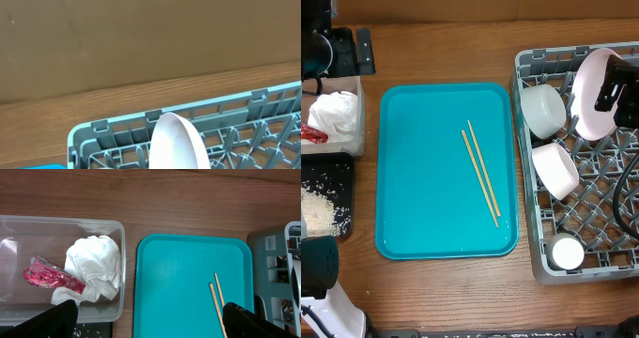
(1) What's the camera depth reading for the brown cardboard wall near <123, 7>?
(A) 26.0 centimetres
(B) 51.1 centimetres
Solution: B
(2) How much distance separates the camera from point <32, 117>?
(A) 63.4 centimetres
(B) 188.2 centimetres
(C) 109.3 centimetres
(D) 324.2 centimetres
Solution: A
(3) From this vantage point, how far off is point <79, 116>?
(A) 600.9 centimetres
(B) 282.4 centimetres
(C) 62.4 centimetres
(D) 132.8 centimetres
Solution: C
(4) Can you tell me which is farther away, point <74, 166> or point <186, 6>?
(A) point <186, 6>
(B) point <74, 166>
Solution: A
(5) the depth at point <162, 101>?
(A) 62.9 centimetres
(B) 29.2 centimetres
Solution: A
(6) Give me the direct distance from the brown cardboard wall near <123, 7> to point <79, 116>.
(A) 26.3 centimetres
(B) 13.2 centimetres
Solution: A
(7) What's the camera's distance to point <17, 106>?
(A) 14.0 centimetres
(B) 66.0 centimetres
(C) 143.2 centimetres
(D) 30.5 centimetres
Solution: B
(8) Point <5, 142> — depth?
(A) 238.9 centimetres
(B) 59.6 centimetres
(C) 119.3 centimetres
(D) 29.8 centimetres
Solution: B
